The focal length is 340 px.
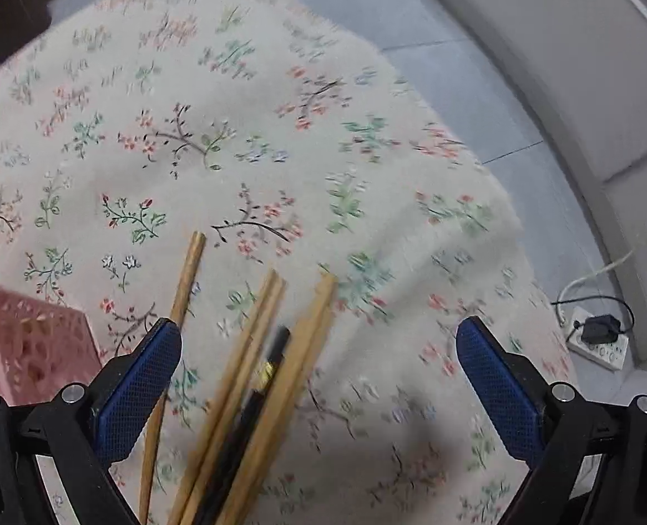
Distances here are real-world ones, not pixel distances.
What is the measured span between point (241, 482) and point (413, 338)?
14.2cm

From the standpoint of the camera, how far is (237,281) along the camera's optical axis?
0.206 meters

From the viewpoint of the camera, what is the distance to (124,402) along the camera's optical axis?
0.071 metres

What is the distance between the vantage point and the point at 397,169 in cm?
23.1

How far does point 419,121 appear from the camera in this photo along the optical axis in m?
0.244

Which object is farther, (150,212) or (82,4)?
(82,4)

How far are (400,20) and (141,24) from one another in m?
0.624

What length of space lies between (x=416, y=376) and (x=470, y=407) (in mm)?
49

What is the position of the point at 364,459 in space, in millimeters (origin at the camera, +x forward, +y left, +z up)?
(191, -26, -127)

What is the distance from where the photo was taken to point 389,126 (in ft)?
0.788

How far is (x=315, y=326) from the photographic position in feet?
0.655

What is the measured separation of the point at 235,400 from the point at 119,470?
0.352 ft

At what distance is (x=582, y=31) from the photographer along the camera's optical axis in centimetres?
35.9

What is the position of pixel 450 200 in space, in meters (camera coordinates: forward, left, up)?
(0.221, -0.087, 0.041)

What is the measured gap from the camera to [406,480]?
191 millimetres

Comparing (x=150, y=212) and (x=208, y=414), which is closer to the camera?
(x=208, y=414)

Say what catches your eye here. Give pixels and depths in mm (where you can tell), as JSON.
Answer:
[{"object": "floral tablecloth", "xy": [232, 132], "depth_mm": 224}, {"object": "pink lattice basket", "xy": [16, 348]}]
